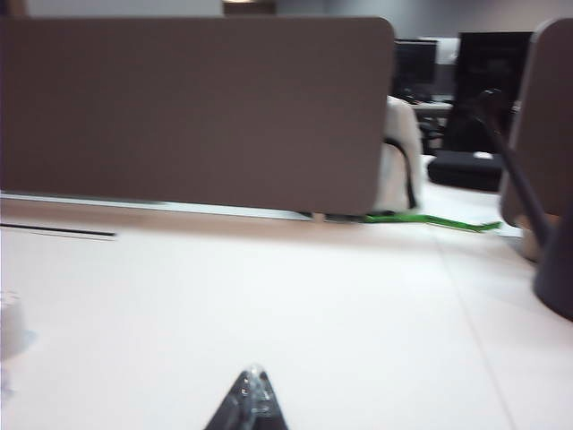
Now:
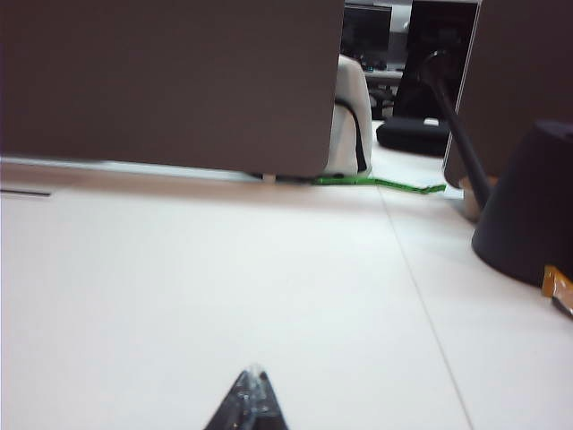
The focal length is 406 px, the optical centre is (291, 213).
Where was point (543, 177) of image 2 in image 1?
out of view
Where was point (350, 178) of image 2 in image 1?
[400, 216]
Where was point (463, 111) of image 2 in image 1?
[519, 148]
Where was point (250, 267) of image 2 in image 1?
[302, 308]
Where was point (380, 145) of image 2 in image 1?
[430, 181]
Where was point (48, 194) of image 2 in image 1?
[113, 234]
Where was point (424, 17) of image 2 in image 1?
[473, 49]
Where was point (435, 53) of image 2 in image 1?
[489, 91]
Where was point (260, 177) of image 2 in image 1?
[310, 216]
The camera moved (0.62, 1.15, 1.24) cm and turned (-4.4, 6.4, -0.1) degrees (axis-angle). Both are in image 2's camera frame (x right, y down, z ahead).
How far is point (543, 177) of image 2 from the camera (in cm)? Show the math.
Same point in image 1: out of view, so can't triangulate
Estimated depth ≈ 45.3 cm
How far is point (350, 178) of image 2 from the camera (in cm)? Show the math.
Same point in image 1: (400, 216)
Lens distortion: small
With the camera's turn undone = (400, 216) rotated by (4.4, -6.4, 0.1) degrees = (353, 185)
Parallax in y = 185 − 178 = 7 px, too small to triangulate
Estimated depth ≈ 77.1 cm
